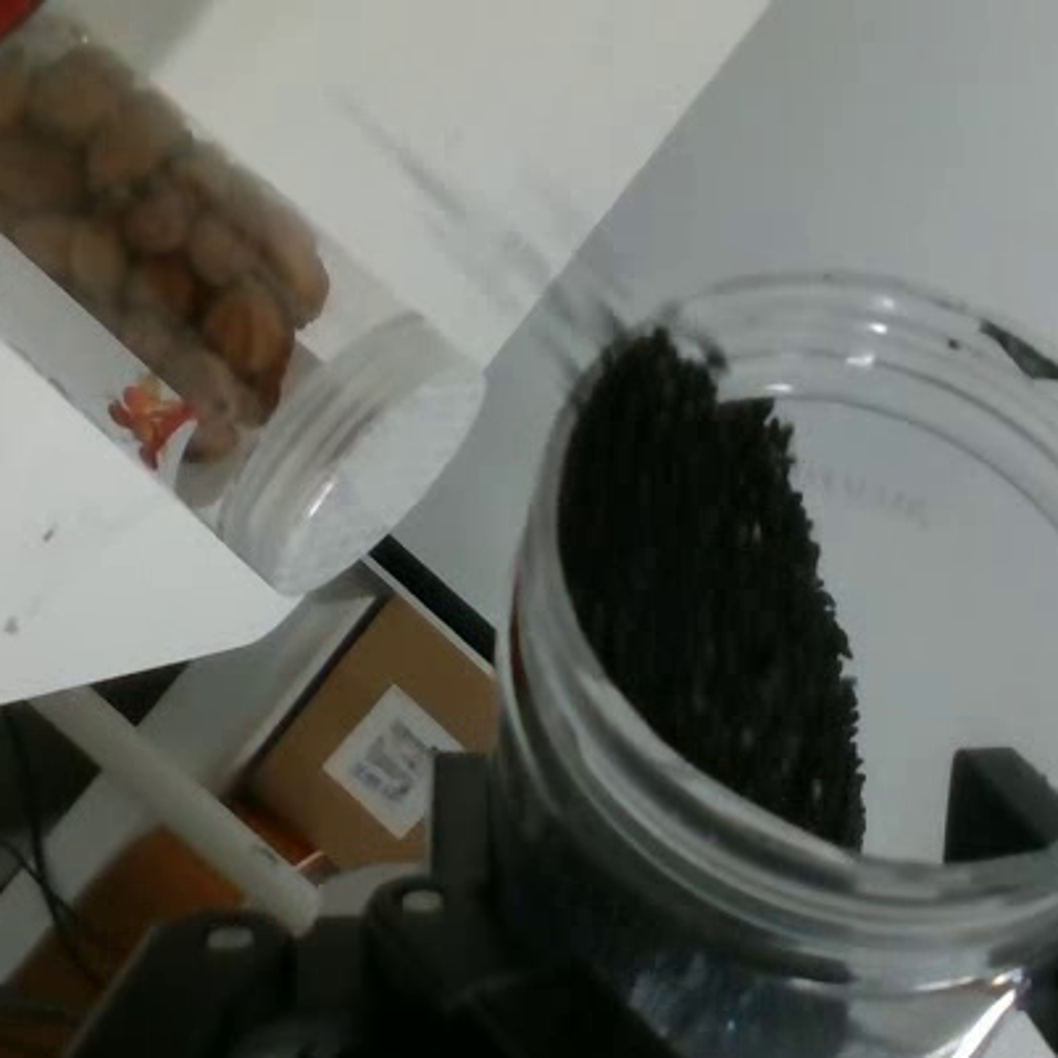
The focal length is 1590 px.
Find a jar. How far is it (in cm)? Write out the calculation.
Position in the image: (127, 256)
Edges: (73, 401), (268, 187)
Apparent size = sqrt((268 - 73)^2 + (401 - 187)^2) = 290 px
True size ≈ 6.0 cm
Depth = focal length * true size / apparent size = 1590 * 6.0 / 290 = 32.9 cm
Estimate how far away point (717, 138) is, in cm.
93.3
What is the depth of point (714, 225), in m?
0.947
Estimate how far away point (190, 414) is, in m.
0.316
